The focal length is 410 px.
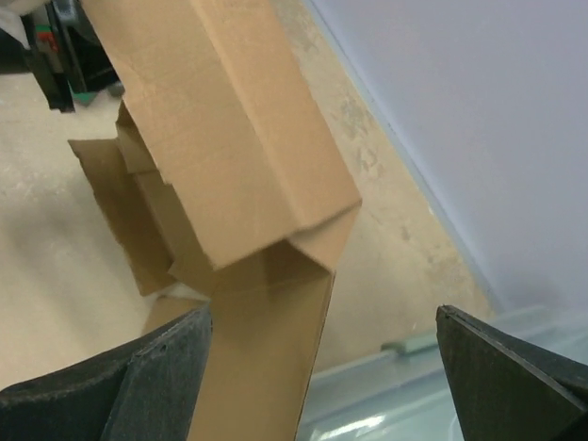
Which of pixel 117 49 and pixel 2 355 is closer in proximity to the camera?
pixel 117 49

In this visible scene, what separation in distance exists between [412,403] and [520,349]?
252 millimetres

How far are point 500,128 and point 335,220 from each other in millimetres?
384

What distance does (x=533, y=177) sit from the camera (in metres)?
0.520

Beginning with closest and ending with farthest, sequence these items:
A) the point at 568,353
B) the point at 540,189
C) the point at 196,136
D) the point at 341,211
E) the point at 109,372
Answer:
1. the point at 109,372
2. the point at 196,136
3. the point at 341,211
4. the point at 568,353
5. the point at 540,189

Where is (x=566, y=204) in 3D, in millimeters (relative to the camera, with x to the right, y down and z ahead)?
(354, -21, 499)

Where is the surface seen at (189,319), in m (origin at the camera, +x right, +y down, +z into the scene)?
(-0.031, 0.030, 0.124)

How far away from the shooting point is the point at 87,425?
72mm

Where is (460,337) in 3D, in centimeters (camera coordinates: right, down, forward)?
(4.9, 3.4, 11.5)

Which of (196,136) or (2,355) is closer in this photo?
(196,136)

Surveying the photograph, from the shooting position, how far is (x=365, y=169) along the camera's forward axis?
0.613 metres

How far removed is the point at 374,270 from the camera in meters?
0.569

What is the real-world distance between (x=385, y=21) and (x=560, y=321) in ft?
1.542

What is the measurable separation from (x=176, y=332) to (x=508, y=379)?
0.083 m

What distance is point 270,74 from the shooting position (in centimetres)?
26.3

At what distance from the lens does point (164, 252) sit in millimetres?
467

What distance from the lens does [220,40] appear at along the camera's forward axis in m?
0.246

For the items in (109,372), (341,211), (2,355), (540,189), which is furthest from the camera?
(540,189)

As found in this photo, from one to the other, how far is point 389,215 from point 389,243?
0.044 metres

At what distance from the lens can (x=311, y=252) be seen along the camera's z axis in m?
0.253

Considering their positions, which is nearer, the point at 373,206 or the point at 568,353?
the point at 568,353

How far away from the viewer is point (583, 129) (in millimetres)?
448

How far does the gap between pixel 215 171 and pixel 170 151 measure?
29mm
